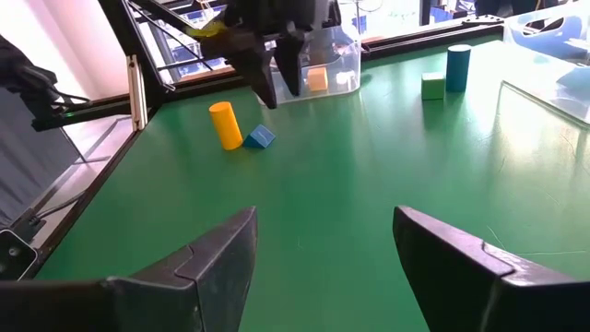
[request] Using camera axes x forward, y right, z down, what displacement in mm would take the gripper's fingertips to the blue cylinder?
[reply] [322, 216, -186]
